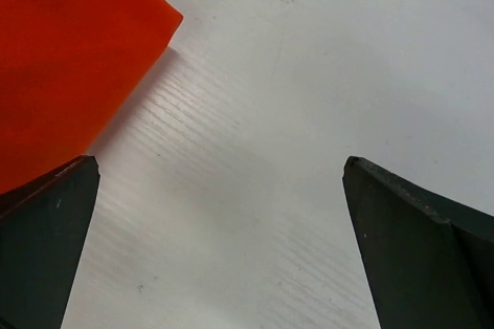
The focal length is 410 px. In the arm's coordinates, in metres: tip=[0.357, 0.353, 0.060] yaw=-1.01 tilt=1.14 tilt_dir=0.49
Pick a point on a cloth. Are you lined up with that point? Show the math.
Cloth: at (25, 28)
Going straight down, the gripper lands at: (202, 181)
Offset right in the picture ≈ -0.073 m
Offset up in the picture ≈ 0.049 m
Picture right, in the arm's axes = (cos(yaw), sin(yaw)) = (cos(-1.01), sin(-1.01)) = (0.532, -0.847)
Picture up, in the arm's axes = (-sin(yaw), cos(yaw)) = (0.847, 0.532)
Move = offset right · picture right + offset up · picture up = -0.073 · (0.532, -0.847) + 0.049 · (0.847, 0.532) = (0.003, 0.088) m
New position = tip + move = (0.357, 0.353) + (0.003, 0.088) = (0.360, 0.441) m
Length of the move = √(0.003² + 0.088²) = 0.088 m
Lined up (within 0.02 m)? 0.088 ≥ 0.02, so no
